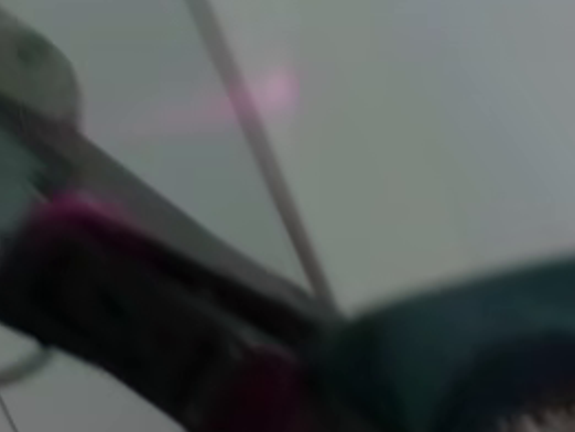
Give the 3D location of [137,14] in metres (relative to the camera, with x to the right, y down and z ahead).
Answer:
(-0.148, -0.201, 1.312)

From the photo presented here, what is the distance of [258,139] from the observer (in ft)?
4.309

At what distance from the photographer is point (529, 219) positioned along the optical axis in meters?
0.887

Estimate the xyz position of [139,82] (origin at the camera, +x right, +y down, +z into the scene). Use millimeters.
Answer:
(-148, -134, 1330)

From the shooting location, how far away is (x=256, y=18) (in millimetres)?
1158

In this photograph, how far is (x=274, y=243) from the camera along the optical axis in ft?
4.587

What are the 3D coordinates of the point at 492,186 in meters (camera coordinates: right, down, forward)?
(0.136, -0.020, 0.909)

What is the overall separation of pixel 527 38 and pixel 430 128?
0.180 metres

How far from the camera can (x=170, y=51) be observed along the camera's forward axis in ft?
4.349

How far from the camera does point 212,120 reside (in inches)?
53.08

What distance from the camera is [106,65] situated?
4.335 ft

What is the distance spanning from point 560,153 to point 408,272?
329mm

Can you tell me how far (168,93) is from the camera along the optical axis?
133.7 cm

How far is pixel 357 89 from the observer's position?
103.4 cm
